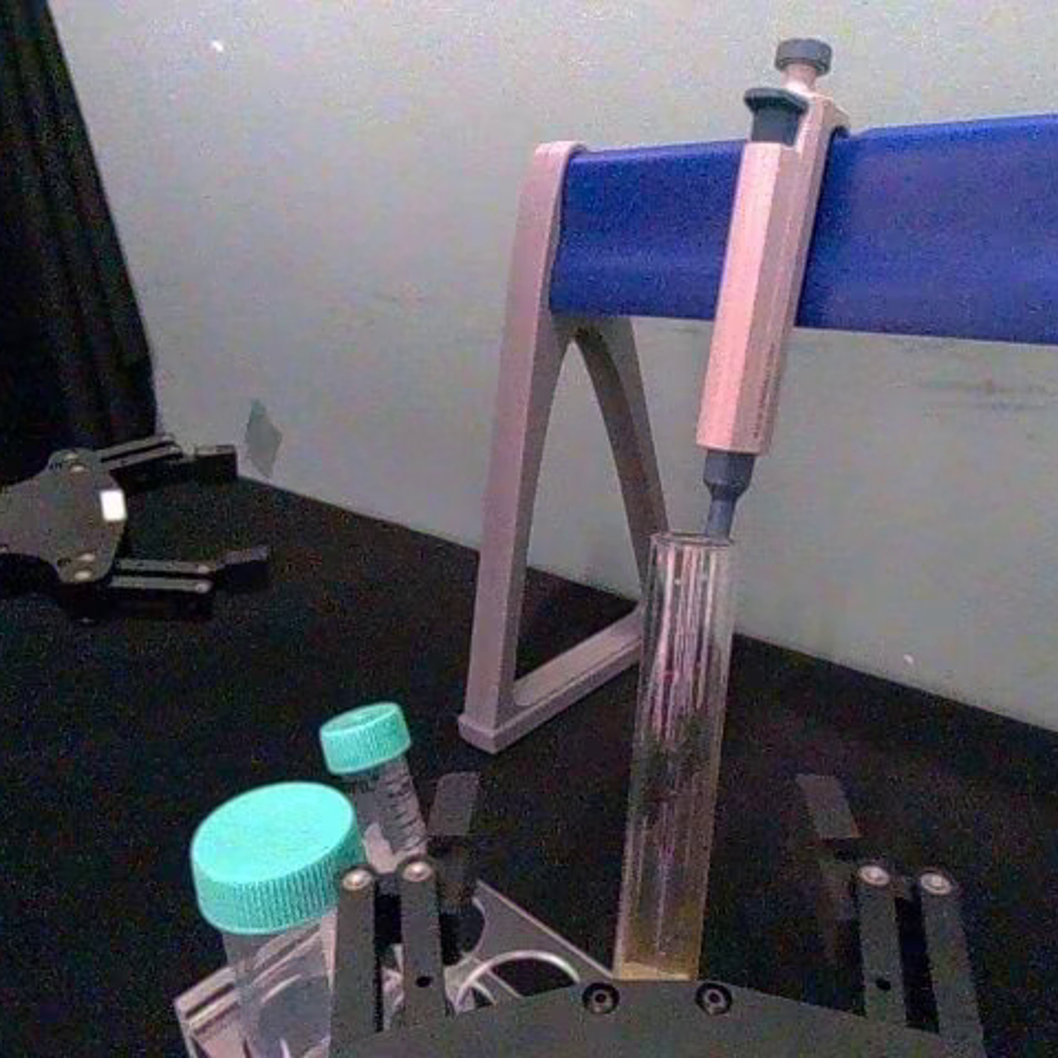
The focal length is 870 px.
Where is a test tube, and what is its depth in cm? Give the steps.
Pixel: (688, 594)
Opposite edges: (633, 754), (716, 761)
Size in pixels = sqrt((716 - 633)^2 + (761 - 754)^2) = 83 px
Physical size: about 1.7 cm
Depth = focal length * physical size / size in pixels = 870 * 1.7 / 83 = 17.8 cm
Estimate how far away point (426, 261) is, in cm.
60.9
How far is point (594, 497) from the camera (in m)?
0.575
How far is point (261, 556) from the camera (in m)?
0.359
